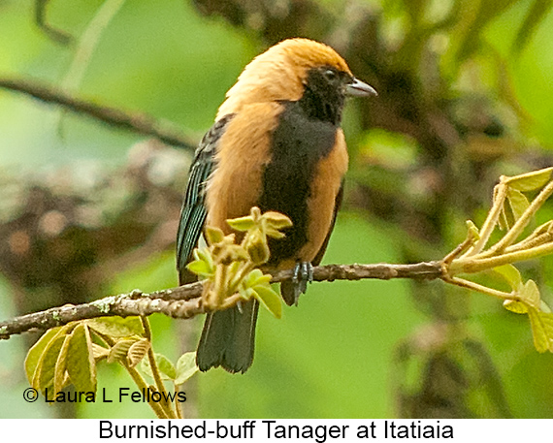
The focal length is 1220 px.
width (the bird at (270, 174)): 6.5 cm
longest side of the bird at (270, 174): 14.4 cm
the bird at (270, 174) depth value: 49.5 cm
